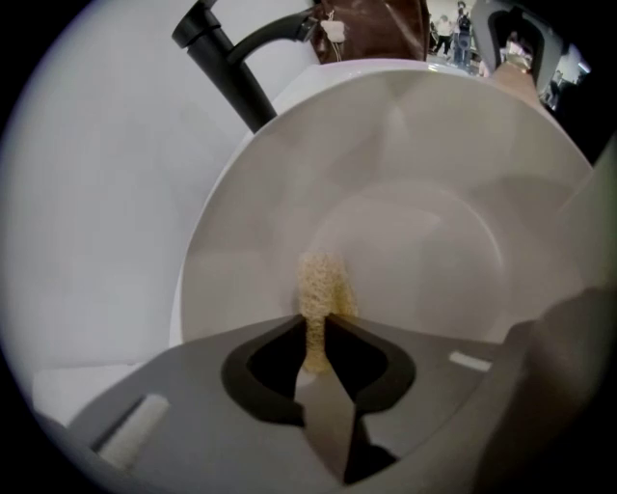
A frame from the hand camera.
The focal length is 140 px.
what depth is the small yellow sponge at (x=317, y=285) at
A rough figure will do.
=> Around 4in
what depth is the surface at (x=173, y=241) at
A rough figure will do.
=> Around 6in
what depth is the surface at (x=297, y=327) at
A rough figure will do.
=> Around 3in
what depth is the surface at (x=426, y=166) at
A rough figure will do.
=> Around 4in
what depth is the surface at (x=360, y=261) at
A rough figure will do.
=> Around 5in
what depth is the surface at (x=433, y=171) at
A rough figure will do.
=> Around 4in
